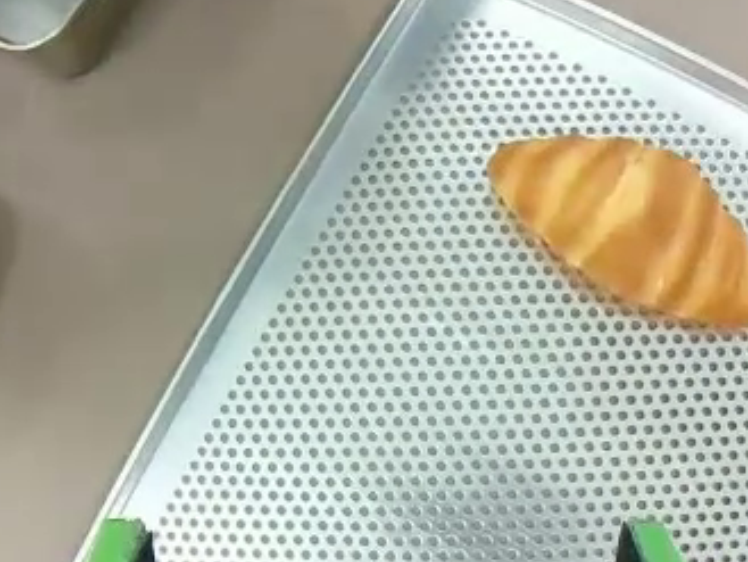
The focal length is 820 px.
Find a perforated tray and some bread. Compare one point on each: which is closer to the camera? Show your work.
Perforated tray: at (405, 440), depth ≈ 38.0 cm
Bread: at (621, 210), depth ≈ 33.5 cm
Depths: 33.5 < 38.0
Closer to the camera: bread
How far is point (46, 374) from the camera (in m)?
0.411
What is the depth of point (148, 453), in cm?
39.1
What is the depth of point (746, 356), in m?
0.365
